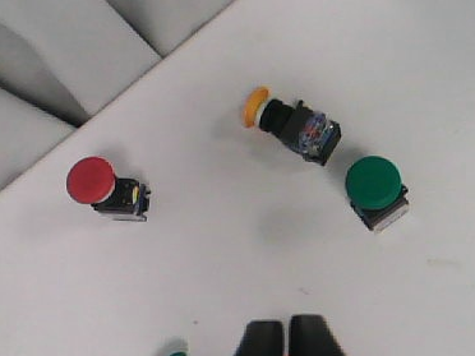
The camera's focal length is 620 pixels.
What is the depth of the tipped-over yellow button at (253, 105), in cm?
51.7
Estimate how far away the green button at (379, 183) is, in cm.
41.7
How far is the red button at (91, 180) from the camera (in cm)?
49.1
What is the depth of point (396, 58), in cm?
53.4
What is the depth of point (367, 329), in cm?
47.7
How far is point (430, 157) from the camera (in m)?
0.502
